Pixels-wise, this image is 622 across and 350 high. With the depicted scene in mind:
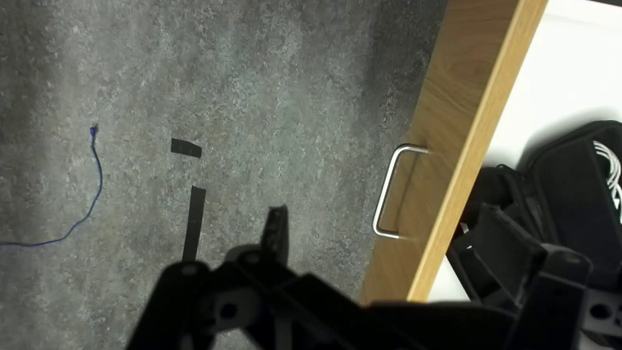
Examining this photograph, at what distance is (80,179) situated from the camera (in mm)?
1217

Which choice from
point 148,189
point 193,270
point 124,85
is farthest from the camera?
point 148,189

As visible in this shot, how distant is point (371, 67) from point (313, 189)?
0.427m

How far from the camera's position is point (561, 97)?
14.98 inches

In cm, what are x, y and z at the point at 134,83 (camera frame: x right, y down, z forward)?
(-52.8, -27.5, 108.1)

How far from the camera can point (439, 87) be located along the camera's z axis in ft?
1.156

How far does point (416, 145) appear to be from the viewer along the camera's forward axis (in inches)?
14.07

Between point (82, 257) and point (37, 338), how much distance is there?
504mm

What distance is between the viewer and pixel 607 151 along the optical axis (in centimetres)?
38.2

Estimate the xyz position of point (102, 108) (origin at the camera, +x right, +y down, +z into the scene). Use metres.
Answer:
(-0.643, -0.205, 1.116)

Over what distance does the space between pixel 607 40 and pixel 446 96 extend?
0.601 feet

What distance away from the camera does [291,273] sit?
4.09 inches

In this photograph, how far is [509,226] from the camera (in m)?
0.137

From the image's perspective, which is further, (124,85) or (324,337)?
(124,85)

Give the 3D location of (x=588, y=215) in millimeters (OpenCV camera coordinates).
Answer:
(307, 45, 398)

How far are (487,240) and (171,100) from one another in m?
1.102

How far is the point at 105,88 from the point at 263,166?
0.530 metres

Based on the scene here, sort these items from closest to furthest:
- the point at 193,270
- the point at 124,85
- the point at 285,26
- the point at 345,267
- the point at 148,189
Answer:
the point at 193,270, the point at 285,26, the point at 124,85, the point at 148,189, the point at 345,267

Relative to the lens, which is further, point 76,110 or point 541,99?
point 76,110

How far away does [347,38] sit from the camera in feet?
3.325

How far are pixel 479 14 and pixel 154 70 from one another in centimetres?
99.1

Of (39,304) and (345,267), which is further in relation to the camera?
(39,304)

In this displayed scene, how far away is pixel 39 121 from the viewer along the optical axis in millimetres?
1137
